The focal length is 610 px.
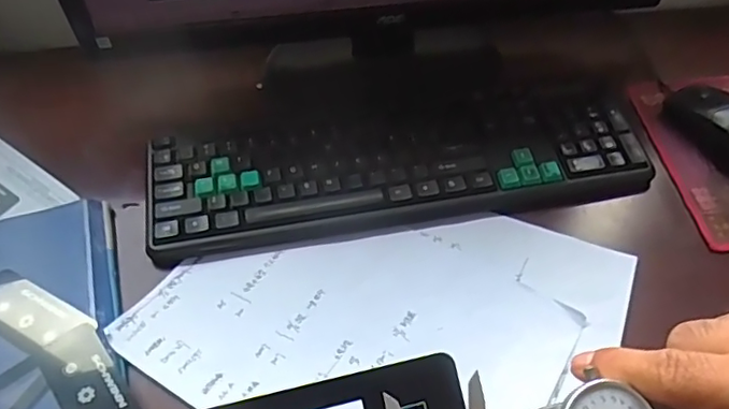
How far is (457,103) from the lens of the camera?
0.572 meters

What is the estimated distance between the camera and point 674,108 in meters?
0.580

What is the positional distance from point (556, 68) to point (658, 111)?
4.25 inches

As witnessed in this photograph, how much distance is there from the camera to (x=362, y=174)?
20.56 inches

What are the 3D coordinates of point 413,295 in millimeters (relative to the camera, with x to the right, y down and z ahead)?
(38, 72, 476)

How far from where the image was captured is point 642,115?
0.590m

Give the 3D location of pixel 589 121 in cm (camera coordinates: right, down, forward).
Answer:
(20.6, -7.6, 55.4)

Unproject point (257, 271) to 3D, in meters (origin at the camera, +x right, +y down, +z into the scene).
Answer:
(-0.085, 0.053, 0.492)

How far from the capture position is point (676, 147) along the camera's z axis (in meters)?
0.556

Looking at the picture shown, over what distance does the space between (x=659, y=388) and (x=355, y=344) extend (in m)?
0.249

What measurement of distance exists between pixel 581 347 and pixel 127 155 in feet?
1.392

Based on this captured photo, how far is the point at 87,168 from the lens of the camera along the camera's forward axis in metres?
0.552

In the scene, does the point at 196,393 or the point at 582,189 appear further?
the point at 582,189

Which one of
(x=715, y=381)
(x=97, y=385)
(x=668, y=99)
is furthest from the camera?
(x=668, y=99)

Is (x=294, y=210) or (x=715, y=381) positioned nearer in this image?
(x=715, y=381)

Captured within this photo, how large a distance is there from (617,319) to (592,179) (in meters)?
0.127

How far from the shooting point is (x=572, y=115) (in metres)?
0.560

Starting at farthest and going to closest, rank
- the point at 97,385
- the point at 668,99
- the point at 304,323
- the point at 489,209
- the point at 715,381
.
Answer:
1. the point at 668,99
2. the point at 489,209
3. the point at 304,323
4. the point at 97,385
5. the point at 715,381

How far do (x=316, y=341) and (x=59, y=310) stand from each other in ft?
0.614

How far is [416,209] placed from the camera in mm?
514

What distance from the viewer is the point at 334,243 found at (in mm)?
507

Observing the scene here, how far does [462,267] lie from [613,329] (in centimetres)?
12.2

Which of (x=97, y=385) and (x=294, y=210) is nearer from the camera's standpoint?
(x=97, y=385)
